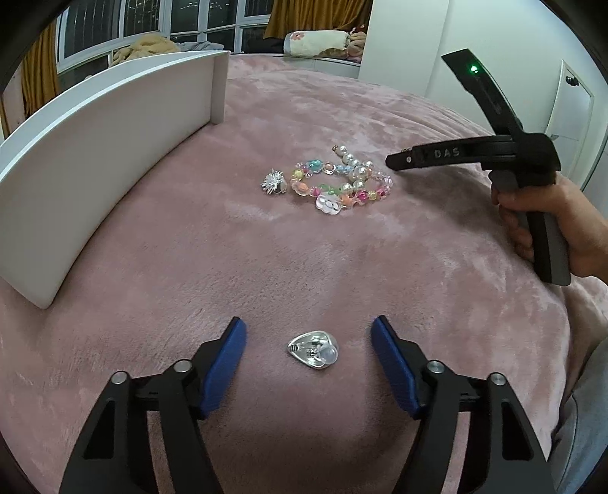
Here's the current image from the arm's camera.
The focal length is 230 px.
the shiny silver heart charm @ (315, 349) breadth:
2.4cm
